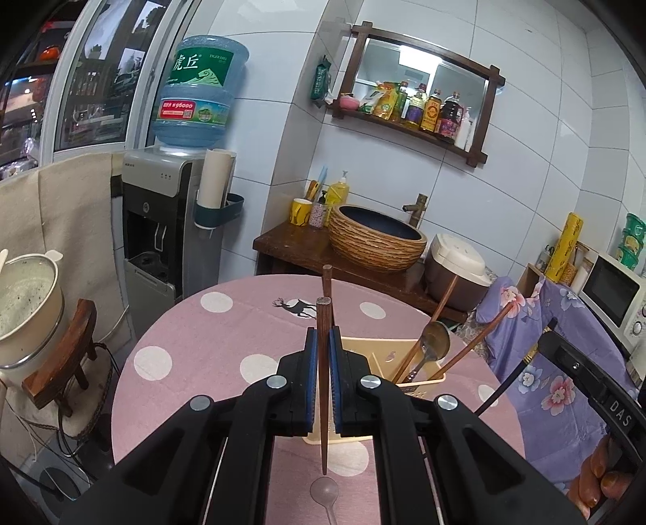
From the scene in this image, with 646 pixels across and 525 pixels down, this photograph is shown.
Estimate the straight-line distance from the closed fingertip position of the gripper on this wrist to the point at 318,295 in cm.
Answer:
49.3

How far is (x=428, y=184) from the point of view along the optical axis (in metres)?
1.04

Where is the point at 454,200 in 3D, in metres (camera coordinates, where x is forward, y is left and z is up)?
(1.036, -0.624, 0.338)

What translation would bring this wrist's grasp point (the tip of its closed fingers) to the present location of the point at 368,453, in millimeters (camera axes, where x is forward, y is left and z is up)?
(151, -64, -227)

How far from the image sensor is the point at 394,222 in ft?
3.41

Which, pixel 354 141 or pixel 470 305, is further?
pixel 354 141

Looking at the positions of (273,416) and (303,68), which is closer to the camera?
(273,416)

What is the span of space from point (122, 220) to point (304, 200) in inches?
30.83

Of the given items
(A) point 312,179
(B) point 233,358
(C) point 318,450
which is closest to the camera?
(C) point 318,450

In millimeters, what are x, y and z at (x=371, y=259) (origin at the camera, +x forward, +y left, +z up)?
(807, -156, 39)

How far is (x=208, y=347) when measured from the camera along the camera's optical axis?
0.38 metres

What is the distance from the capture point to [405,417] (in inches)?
2.37

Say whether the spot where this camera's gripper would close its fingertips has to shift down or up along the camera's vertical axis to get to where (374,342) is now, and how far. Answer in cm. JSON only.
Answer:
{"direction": "down", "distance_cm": 5.0}

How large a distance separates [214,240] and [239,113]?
19.17 inches

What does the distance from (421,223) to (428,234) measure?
6.9 centimetres

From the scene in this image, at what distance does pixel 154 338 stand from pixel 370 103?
3.640ft

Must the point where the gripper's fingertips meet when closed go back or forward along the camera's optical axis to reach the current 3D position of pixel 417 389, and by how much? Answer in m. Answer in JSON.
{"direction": "forward", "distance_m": 0.110}

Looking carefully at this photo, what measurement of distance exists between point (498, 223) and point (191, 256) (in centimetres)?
137.0

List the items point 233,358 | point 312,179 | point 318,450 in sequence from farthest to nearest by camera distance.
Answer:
point 312,179, point 233,358, point 318,450

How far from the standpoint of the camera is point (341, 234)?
2.734ft

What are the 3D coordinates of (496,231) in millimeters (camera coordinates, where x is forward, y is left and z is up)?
(1029, -883, 204)

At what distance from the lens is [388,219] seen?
105.1cm

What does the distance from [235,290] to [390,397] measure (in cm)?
52.9

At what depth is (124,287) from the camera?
79.5 cm

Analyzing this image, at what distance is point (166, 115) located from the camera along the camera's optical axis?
1.708 feet

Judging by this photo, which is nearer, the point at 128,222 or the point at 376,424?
the point at 376,424

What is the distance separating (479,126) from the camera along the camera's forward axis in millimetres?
825
